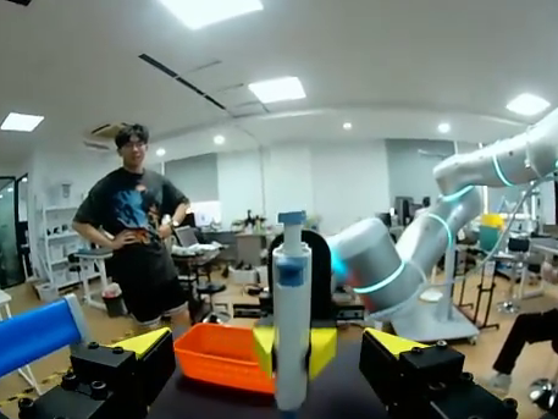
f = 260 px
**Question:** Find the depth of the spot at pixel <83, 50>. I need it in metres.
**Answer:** 1.41

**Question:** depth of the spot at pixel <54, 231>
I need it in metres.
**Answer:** 3.18

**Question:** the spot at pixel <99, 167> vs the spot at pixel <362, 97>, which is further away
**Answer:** spot at pixel <99, 167>

